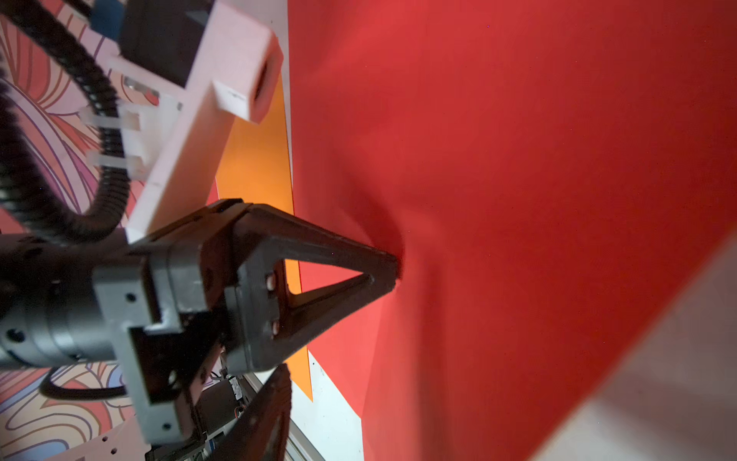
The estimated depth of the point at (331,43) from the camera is six inches.
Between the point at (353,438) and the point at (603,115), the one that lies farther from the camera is the point at (353,438).
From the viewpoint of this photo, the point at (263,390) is three inches away.
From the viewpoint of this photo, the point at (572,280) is three inches away.
